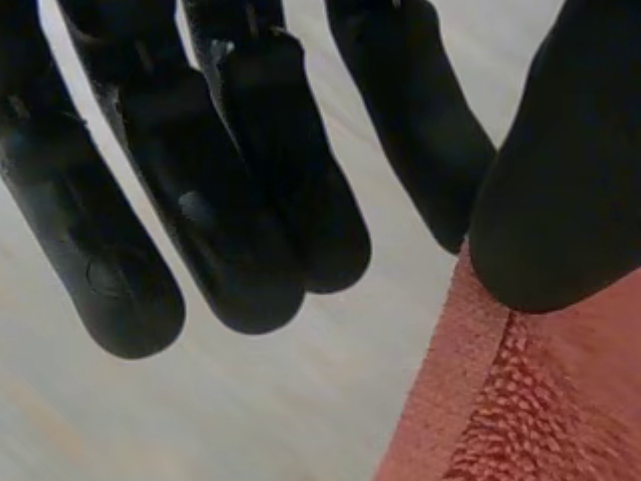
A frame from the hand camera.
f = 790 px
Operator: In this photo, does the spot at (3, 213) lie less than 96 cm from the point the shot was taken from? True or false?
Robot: True.
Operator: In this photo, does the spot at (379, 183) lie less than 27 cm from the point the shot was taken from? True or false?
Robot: False.
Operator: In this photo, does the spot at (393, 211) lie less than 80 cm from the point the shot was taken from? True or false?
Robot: True.
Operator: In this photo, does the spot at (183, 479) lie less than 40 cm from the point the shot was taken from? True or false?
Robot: False.
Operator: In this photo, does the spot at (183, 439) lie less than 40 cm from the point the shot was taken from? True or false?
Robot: False.
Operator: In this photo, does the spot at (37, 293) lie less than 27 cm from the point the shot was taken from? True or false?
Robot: False.
